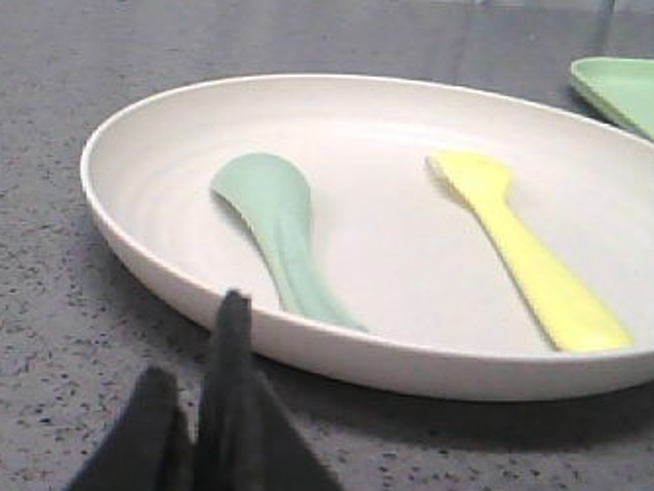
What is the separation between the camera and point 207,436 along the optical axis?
0.385 feet

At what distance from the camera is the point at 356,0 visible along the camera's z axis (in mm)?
733

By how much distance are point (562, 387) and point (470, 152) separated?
0.183 m

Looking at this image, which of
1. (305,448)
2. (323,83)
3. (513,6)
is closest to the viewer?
(305,448)

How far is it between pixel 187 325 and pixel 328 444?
6.6 cm

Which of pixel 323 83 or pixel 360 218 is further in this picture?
pixel 323 83

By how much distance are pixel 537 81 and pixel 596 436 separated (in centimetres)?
34.4

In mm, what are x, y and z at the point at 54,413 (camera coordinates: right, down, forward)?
(-70, 43, 242)

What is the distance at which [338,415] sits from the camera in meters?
0.259

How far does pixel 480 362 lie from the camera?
24.2 cm

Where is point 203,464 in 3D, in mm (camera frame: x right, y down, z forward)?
(-15, 26, 115)

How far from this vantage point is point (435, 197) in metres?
0.394

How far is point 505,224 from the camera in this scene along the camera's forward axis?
14.48 inches

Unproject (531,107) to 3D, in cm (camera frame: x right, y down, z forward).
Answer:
(8.6, -5.9, 42.5)

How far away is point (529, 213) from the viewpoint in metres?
0.387

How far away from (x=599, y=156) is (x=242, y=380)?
320 millimetres

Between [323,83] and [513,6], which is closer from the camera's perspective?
[323,83]

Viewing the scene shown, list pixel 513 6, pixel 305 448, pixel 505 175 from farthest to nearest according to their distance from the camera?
1. pixel 513 6
2. pixel 505 175
3. pixel 305 448

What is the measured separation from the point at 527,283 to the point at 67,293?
0.496 ft

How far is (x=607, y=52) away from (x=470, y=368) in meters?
0.465

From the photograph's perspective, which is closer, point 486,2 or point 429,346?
point 429,346

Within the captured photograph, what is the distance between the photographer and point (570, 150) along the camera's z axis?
16.24 inches

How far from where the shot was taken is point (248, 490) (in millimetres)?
90
